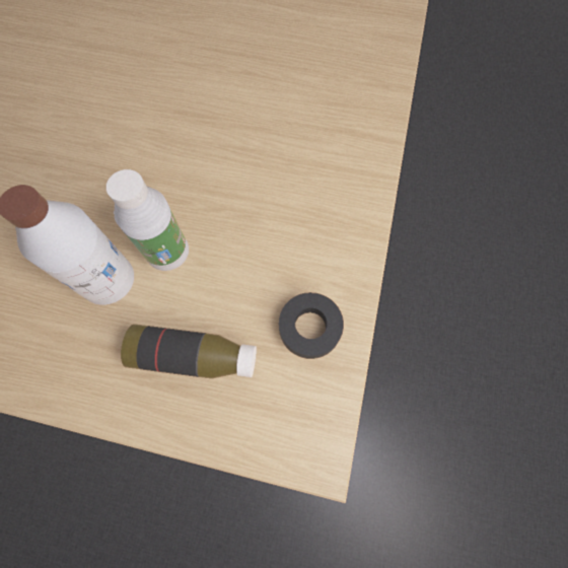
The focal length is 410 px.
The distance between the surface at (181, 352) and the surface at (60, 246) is 134 mm.
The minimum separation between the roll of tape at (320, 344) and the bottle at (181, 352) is 27 mm.
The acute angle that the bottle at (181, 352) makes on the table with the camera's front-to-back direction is 82°.
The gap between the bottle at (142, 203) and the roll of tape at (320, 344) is 125 mm.
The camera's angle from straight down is 20°.
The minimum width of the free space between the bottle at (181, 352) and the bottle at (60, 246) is 44 mm.
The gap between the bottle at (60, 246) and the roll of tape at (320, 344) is 166 mm.
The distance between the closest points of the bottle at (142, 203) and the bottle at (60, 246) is 17 mm.
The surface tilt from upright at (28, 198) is 90°.
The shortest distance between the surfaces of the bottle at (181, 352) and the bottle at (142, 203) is 68 mm.
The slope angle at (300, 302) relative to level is 0°.
